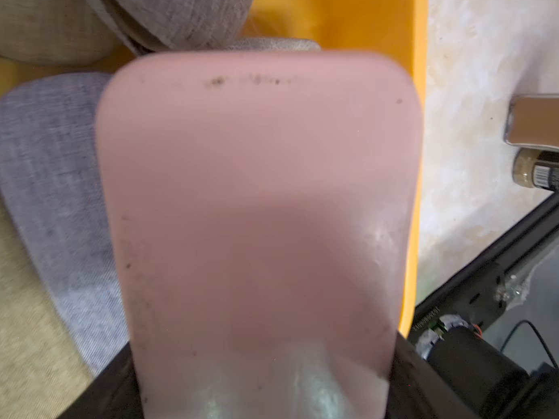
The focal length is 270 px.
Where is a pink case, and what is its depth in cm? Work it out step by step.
Location: (281, 293)
Edges: (113, 243), (407, 242)
Span in pixels = sqrt((407 - 113)^2 + (243 - 242)^2) = 294 px
Physical span ≈ 6.5 cm
Distance = focal length * physical span / span in pixels = 270 * 6.5 / 294 = 6.0 cm
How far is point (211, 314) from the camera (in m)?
0.061
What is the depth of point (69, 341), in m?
0.125
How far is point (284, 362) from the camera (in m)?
0.066
